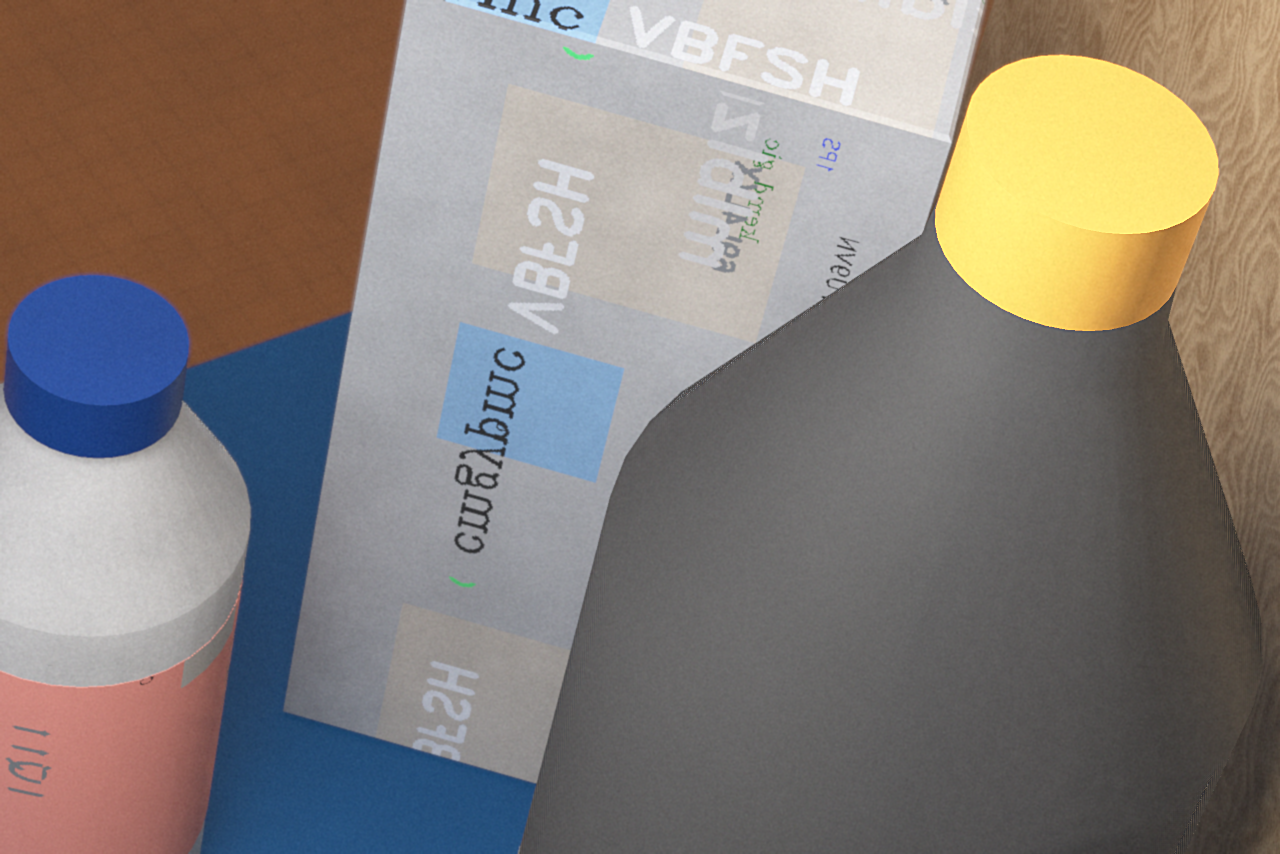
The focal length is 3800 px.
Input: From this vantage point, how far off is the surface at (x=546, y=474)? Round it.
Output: 0.69 meters
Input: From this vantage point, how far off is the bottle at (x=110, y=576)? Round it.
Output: 0.64 meters
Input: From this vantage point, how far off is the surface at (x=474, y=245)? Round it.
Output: 0.66 meters
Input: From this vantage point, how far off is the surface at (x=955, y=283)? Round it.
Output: 0.44 meters
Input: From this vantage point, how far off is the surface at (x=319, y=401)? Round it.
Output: 0.82 meters
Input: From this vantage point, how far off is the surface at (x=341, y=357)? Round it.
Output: 0.83 meters
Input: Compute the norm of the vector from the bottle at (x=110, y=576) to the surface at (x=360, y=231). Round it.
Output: 1.44 meters
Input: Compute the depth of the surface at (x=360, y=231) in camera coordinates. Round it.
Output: 2.07 meters
